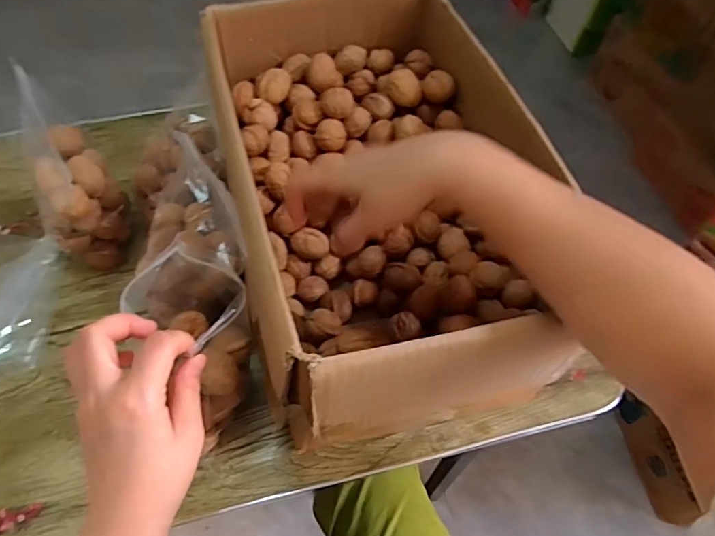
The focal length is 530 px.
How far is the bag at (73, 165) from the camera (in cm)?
52.9
